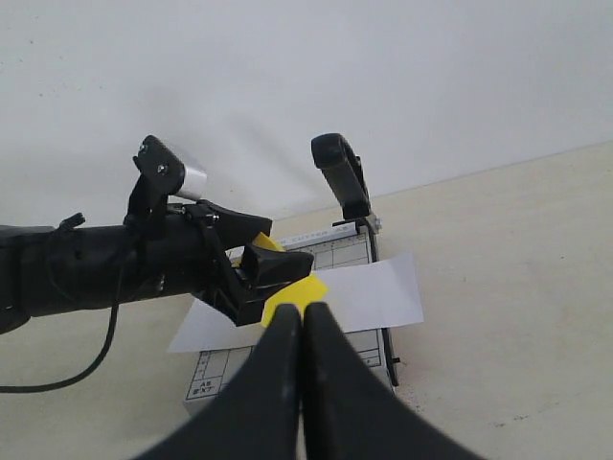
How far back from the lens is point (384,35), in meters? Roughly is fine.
About 0.57 m

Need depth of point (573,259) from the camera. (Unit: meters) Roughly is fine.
About 0.46 m

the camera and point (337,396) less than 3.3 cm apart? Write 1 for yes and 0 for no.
0

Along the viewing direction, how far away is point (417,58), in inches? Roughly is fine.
About 23 in

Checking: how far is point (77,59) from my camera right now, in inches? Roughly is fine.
About 24 in

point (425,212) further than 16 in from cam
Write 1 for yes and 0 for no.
1

